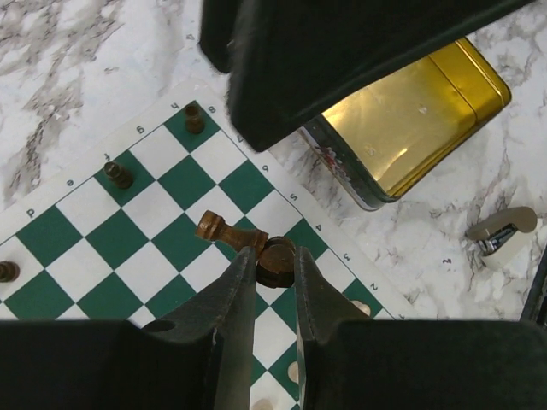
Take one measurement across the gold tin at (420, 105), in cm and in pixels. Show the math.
Physical size ≈ 18.0 cm
Edge pixels: (336, 175), (482, 56)
Size in the image = sqrt((482 - 336)^2 + (175 - 56)^2) = 188 px
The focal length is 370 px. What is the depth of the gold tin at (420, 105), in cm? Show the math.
Distance from the camera = focal length * physical size / size in the image = 370 * 18.0 / 188 = 35.4 cm
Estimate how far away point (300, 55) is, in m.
0.080
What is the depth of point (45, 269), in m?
0.292
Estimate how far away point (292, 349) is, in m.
0.314
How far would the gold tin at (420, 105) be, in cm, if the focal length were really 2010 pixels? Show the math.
Distance from the camera = focal length * physical size / size in the image = 2010 * 18.0 / 188 = 192.4 cm
